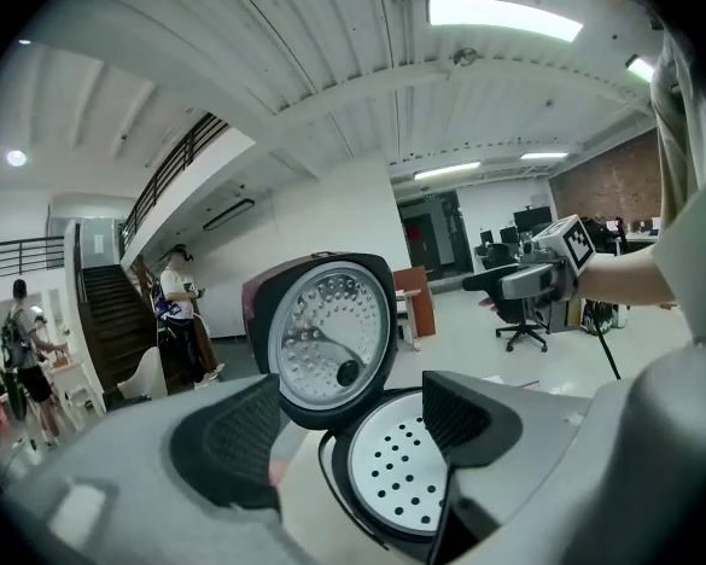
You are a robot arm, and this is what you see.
raised lid position in the image: [328, 339]
